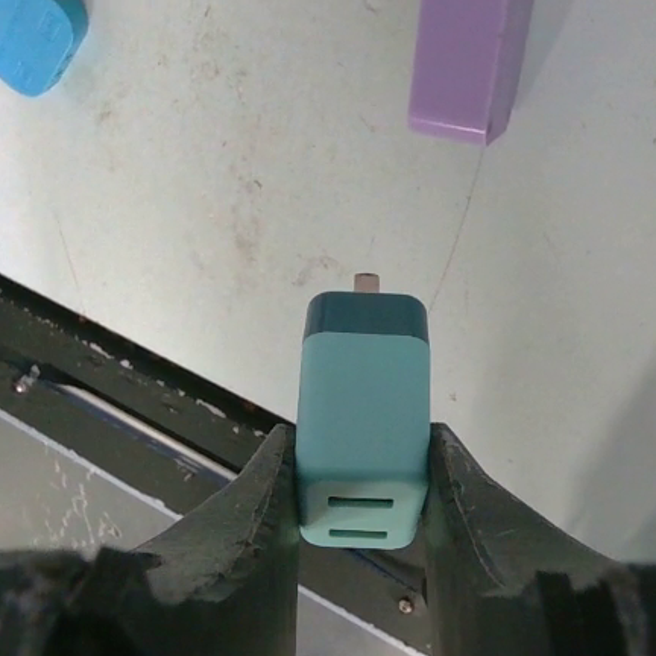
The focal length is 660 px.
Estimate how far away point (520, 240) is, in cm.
30.4
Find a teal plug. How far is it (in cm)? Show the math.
Pixel: (363, 432)
Endpoints: (299, 409), (429, 414)
Size in pixels = sqrt((429 - 299)^2 + (414 - 409)^2) = 130 px
Physical size: about 2.5 cm
Depth = focal length * physical size / size in pixels = 660 * 2.5 / 130 = 12.7 cm
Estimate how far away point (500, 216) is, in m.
0.303
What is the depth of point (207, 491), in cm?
48.4
